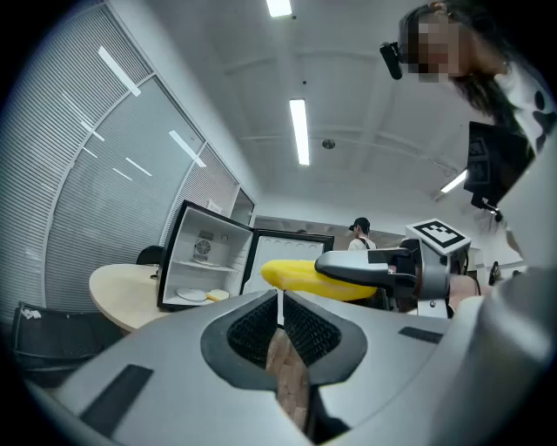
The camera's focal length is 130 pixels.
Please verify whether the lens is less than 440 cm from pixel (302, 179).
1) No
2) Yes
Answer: 2
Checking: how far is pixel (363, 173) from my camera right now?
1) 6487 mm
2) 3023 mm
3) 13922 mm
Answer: 2
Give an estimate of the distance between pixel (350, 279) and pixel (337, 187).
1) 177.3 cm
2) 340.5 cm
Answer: 2
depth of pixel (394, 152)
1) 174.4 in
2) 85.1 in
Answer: 2
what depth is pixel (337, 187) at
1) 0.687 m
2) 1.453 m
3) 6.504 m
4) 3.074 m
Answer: 4
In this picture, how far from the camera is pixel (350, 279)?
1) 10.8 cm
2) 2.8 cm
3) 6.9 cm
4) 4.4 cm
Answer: 1
